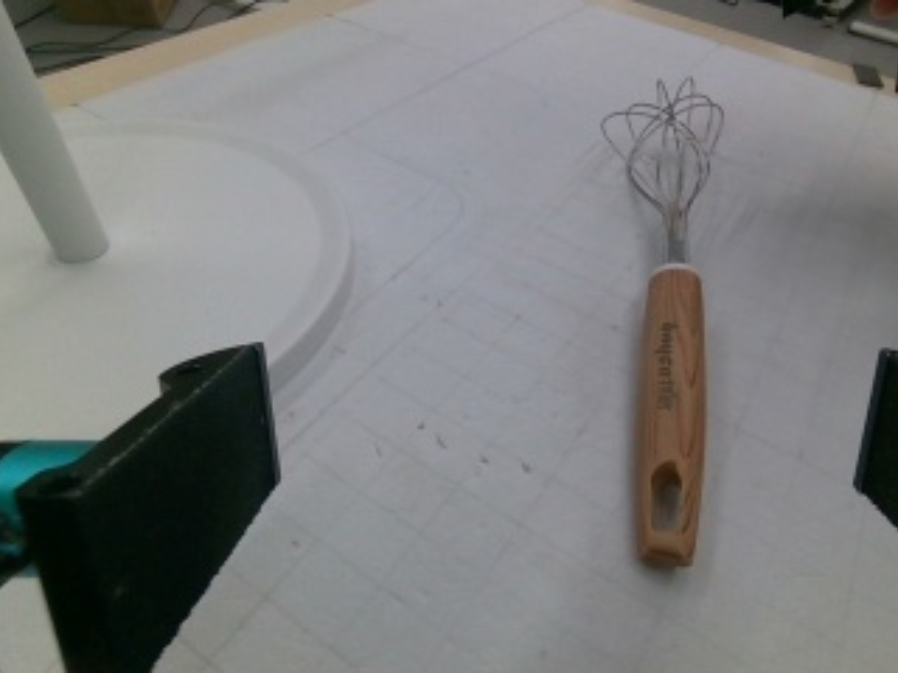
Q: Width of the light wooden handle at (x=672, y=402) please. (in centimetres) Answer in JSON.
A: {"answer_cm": 2.0}
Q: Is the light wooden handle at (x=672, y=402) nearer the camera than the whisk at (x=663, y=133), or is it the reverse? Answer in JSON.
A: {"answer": "light wooden handle"}
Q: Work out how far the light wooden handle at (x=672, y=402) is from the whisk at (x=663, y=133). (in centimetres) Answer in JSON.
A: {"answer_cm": 24.3}
